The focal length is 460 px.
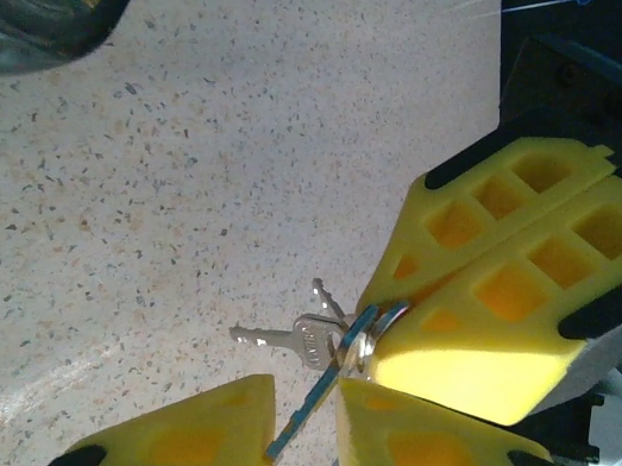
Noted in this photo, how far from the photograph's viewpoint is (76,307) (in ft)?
0.509

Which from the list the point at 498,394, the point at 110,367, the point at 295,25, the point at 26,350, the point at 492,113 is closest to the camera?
the point at 498,394

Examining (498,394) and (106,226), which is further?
(106,226)

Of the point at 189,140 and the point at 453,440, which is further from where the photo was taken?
the point at 189,140

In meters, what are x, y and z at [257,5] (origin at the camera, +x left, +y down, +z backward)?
(0.025, -0.108, -0.217)

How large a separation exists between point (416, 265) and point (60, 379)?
0.126 m

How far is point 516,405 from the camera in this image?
96mm

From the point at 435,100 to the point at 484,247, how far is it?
0.361m

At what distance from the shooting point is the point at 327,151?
27.9cm

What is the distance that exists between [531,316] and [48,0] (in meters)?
0.093

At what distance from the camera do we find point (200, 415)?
0.237ft

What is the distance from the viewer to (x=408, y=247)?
0.333ft

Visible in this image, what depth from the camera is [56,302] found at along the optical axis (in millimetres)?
149

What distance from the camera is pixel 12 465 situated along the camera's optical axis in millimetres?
142

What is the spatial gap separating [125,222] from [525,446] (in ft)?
0.480

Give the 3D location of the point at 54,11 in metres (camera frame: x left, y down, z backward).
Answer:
(0.034, -0.030, -0.060)

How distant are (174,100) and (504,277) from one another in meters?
0.142

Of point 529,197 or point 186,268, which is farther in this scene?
point 186,268

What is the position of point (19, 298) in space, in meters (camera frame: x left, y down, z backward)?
(0.090, 0.020, -0.139)

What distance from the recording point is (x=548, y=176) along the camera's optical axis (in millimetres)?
106

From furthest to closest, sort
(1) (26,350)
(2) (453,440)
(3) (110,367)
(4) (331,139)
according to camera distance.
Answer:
(4) (331,139) → (3) (110,367) → (1) (26,350) → (2) (453,440)

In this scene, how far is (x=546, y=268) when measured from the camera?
97mm

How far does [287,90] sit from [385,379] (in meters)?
0.179
